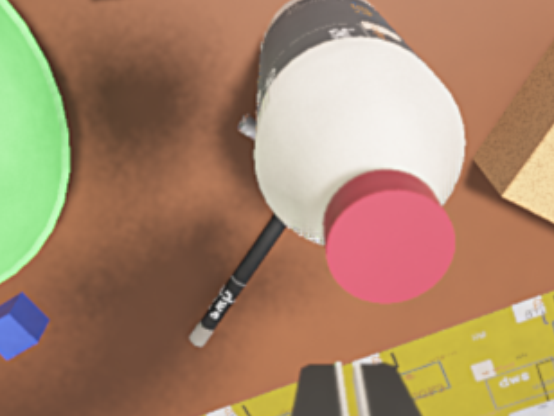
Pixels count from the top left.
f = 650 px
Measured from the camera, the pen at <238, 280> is 37 centimetres away.
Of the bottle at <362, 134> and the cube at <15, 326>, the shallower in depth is the bottle.
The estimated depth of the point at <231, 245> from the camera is 37 centimetres.
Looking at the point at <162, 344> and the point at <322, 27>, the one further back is the point at <162, 344>.
